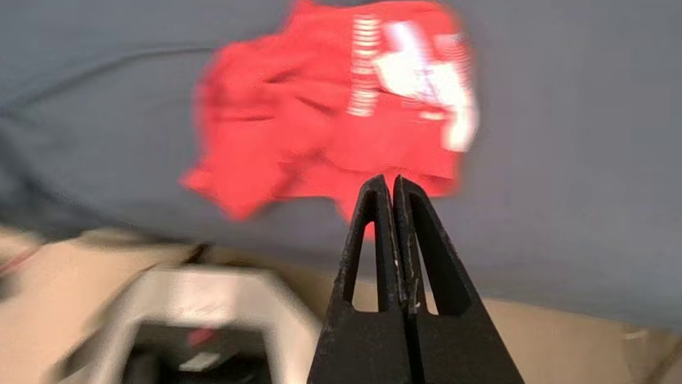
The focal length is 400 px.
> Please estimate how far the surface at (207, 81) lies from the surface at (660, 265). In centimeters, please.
53.9
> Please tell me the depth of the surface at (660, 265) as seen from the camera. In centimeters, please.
42.7
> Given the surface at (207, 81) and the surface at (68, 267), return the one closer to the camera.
surface at (207, 81)
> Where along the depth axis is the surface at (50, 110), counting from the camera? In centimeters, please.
45.4
